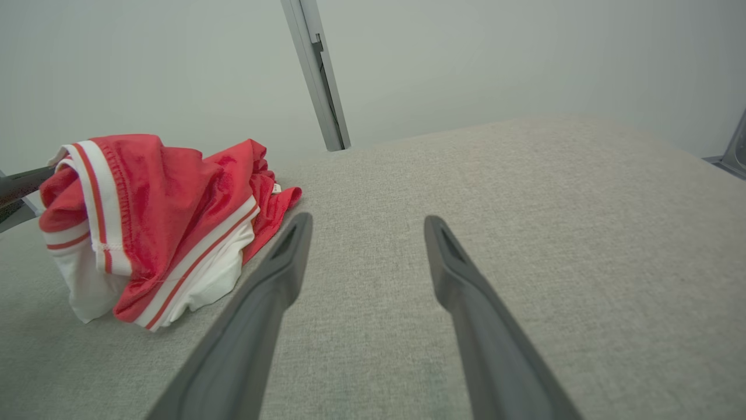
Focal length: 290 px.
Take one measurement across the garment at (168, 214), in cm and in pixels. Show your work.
Physical span ≈ 12.7 cm
Edge pixels: (163, 326), (172, 147)
Span in the image = √((172 − 163)² + (326 − 147)²) = 179 px
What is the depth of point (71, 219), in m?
0.17
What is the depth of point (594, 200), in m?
0.23
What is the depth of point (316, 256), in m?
0.23
